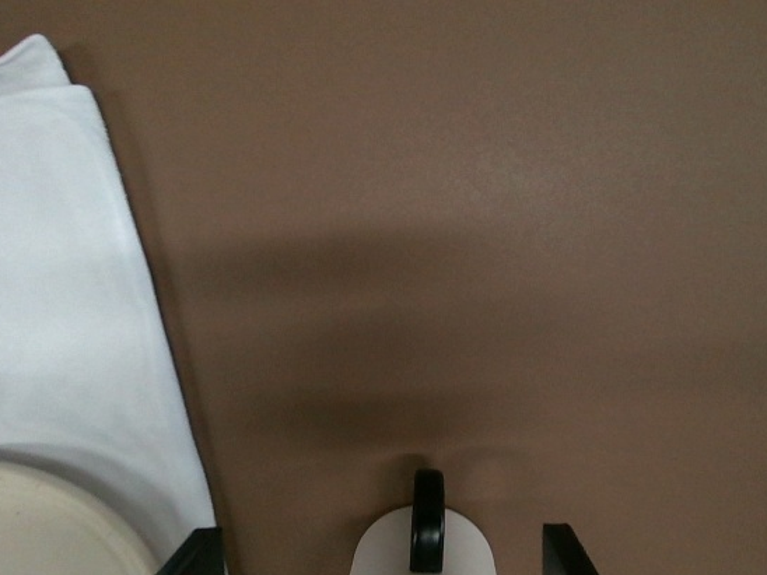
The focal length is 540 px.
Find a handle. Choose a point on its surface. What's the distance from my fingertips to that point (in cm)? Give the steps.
Where the fingertips would meet: pixel (383, 535), depth ≈ 16.4 cm
Handle: pixel (426, 542), depth ≈ 26.7 cm
Ahead = object depth - fingertip depth = 26.7 - 16.4 = 10.3 cm
Right of the fingertips ≈ 1.4 cm
Down from the fingertips ≈ 4.1 cm
Total distance = sqrt(ahead^2 + right^2 + down^2) = sqrt(10.3^2 + 1.4^2 + 4.1^2) = 11.2 cm
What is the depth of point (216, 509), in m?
0.344
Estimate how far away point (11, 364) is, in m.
0.324
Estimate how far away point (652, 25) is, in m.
0.280
